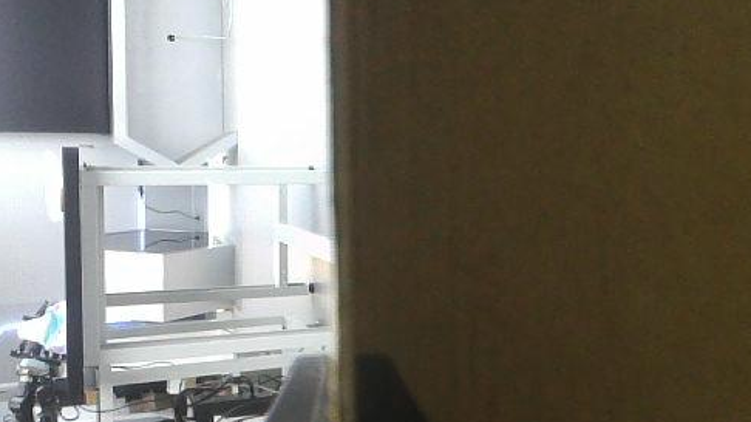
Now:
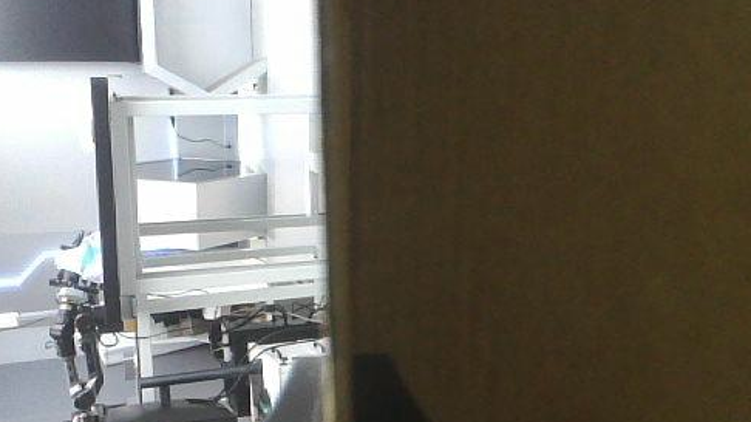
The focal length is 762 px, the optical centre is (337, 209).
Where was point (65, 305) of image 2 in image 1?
[26, 377]
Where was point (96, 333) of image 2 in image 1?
[57, 406]
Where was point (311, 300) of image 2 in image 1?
[279, 372]
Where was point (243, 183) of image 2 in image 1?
[210, 254]
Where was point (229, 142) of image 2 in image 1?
[197, 214]
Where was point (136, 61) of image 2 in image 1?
[107, 132]
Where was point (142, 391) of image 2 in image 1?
out of view
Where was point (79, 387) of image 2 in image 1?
out of view
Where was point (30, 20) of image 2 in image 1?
[1, 92]
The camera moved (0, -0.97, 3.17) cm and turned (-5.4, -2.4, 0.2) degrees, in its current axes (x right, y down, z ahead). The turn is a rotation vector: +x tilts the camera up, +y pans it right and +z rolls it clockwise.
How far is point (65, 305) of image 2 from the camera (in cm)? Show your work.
Match in image 1: (26, 377)
Lens distortion: small
Corrected for the turn = (26, 377) rotated by (5.4, 2.4, -0.2) degrees = (68, 302)
Disparity in x = 68 - 65 = 3 px, too small to triangulate
Estimated depth ≈ 262.2 cm
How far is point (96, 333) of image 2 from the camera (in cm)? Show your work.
Match in image 1: (57, 406)
Lens distortion: small
Corrected for the turn = (57, 406) rotated by (5.4, 2.4, -0.2) degrees = (98, 330)
Disparity in y = 330 - 333 = -3 px, too small to triangulate
Estimated depth ≈ 263.5 cm
